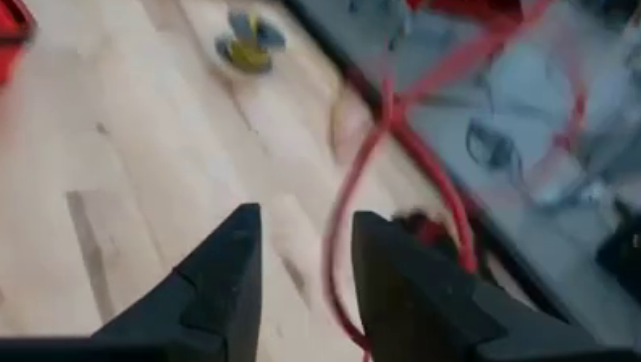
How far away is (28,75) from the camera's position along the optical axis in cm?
36.5

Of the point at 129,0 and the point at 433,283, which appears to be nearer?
the point at 433,283

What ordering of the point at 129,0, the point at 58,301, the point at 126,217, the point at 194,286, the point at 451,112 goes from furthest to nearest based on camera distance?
the point at 451,112
the point at 129,0
the point at 126,217
the point at 58,301
the point at 194,286

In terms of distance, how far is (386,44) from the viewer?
3.114m

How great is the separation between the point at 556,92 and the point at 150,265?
4184 millimetres

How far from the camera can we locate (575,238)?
7.999ft

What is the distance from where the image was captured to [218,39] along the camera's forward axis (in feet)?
1.781

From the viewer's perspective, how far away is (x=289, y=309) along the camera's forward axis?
13.40 inches

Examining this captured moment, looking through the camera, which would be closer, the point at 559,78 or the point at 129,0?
the point at 129,0

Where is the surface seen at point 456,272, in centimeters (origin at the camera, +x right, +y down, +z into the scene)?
(1.9, 1.3, 8.0)

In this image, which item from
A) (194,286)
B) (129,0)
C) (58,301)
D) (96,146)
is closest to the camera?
(194,286)

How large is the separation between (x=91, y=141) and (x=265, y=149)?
0.489 feet

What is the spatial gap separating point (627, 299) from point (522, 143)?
1.003 meters

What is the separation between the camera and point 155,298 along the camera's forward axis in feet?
0.216

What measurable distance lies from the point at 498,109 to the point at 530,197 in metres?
0.851

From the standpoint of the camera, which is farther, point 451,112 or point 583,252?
point 451,112

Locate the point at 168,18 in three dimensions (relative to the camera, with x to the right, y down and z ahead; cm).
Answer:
(-16.1, -17.2, 52.9)

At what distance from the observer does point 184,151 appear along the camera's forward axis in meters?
0.395

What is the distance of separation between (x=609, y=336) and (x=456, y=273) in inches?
87.51

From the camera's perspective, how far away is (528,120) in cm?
331.2

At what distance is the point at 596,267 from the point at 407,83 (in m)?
1.205

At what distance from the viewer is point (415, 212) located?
0.463 meters

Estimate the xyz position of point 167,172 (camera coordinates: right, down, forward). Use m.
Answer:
(-0.112, -0.006, 0.369)
